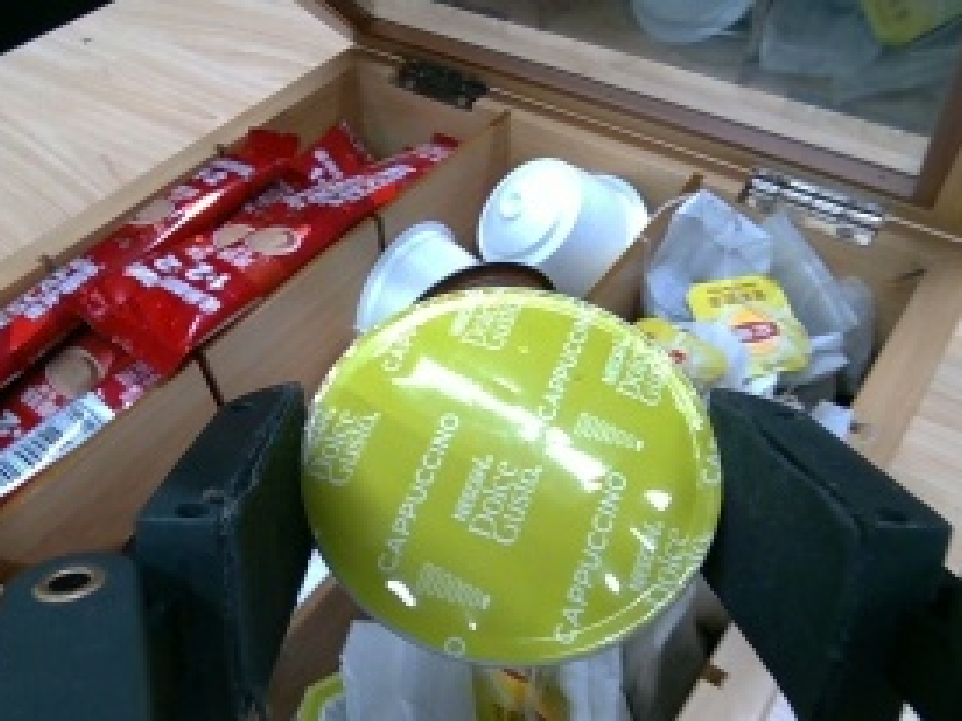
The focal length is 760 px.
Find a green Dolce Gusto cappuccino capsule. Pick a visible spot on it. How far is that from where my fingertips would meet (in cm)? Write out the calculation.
Where the fingertips would meet: at (503, 463), depth ≈ 11.2 cm
Green Dolce Gusto cappuccino capsule: at (508, 474), depth ≈ 8.1 cm
Ahead = object depth - fingertip depth = 8.1 - 11.2 = -3.1 cm
Right of the fingertips ≈ -0.2 cm
Down from the fingertips ≈ -0.1 cm
Distance = √(ahead² + right² + down²) = √((-3.1)² + (-0.2)² + (-0.1)²) = 3.1 cm
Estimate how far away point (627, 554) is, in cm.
7.8
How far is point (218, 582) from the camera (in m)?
0.067
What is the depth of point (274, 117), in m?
0.263
